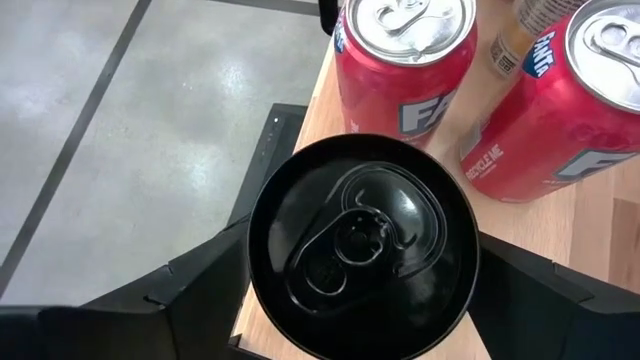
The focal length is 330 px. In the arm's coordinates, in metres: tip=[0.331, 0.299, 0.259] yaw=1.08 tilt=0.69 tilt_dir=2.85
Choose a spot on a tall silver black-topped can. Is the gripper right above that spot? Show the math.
Tall silver black-topped can: pixel (361, 245)
Spot straight below the gripper: (351, 239)
Gap right in the image ≈ 0.004 m
Gap up in the image ≈ -0.005 m
Image right, in the arm's axes = (cos(yaw), sin(yaw)) = (cos(1.08), sin(1.08)) = (0.471, 0.882)
Image up, in the arm's axes = (-sin(yaw), cos(yaw)) = (-0.882, 0.471)
Move = gap right × image right + gap up × image up = 0.004 × (0.471, 0.882) + (-0.005) × (-0.882, 0.471) = (0.006, 0.001) m
Goal = tip + move = (0.331, 0.299) + (0.006, 0.001) = (0.337, 0.300) m
Distance to move = √(0.006² + 0.001²) = 0.006 m
Lined up (within 0.02 m)? 0.006 < 0.02, so yes
